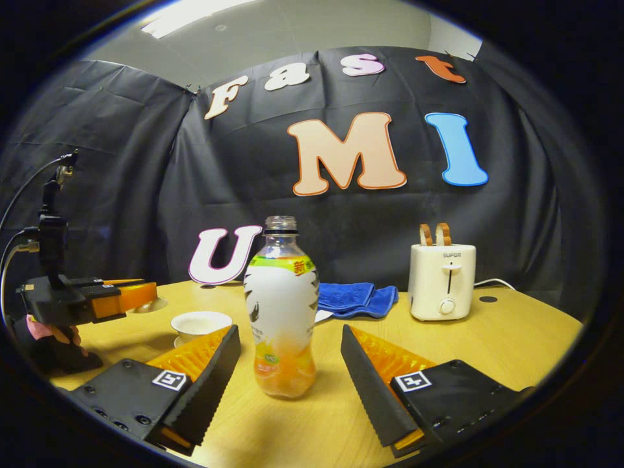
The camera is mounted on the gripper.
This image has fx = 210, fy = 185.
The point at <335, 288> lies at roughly 60 cm from the camera.
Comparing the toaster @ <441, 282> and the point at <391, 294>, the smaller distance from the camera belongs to the toaster @ <441, 282>.
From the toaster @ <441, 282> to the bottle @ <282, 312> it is 34 cm.
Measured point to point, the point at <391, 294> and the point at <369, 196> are 34 cm apart.
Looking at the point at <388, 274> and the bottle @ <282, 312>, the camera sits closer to the bottle @ <282, 312>.
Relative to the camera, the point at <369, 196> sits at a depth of 63 cm.
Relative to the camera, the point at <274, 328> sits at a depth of 16 cm.
